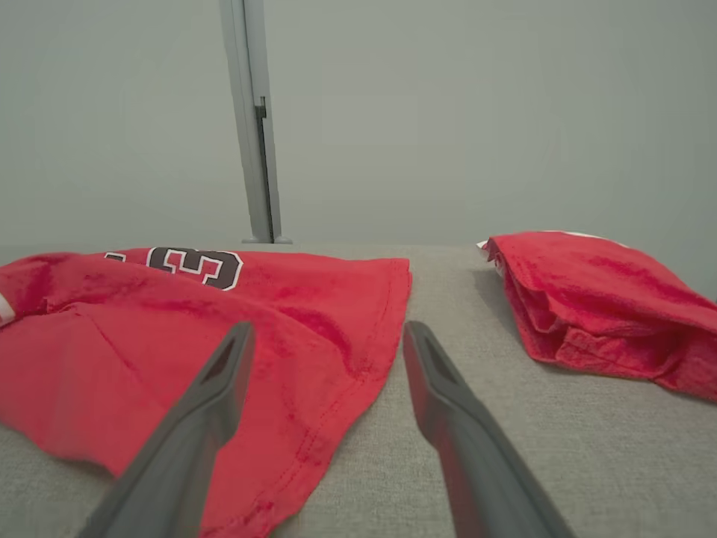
| more distant: the spot at (411,506) or the spot at (421,196) | the spot at (421,196) |
| closer: the spot at (107,408) or the spot at (600,93) | the spot at (107,408) |
| the spot at (688,145) camera range | 69.5 cm |
